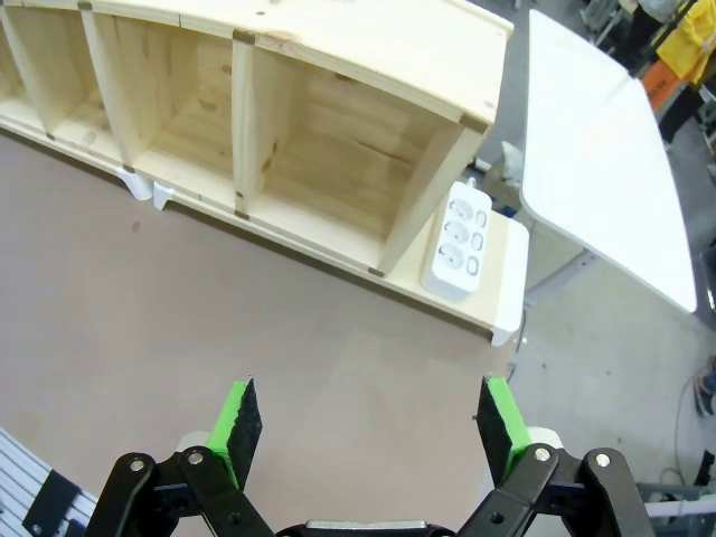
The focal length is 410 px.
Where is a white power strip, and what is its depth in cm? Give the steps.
Position in the image: (459, 241)
Opposite edges: (432, 235), (484, 248)
Size in the image = sqrt((484 - 432)**2 + (248 - 235)**2) = 54 px
Real size ~ 7.5 cm
Distance = focal length * real size / size in the image = 410 * 7.5 / 54 = 56.9 cm
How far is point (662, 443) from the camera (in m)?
1.609
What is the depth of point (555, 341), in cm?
168.3
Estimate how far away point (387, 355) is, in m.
0.541
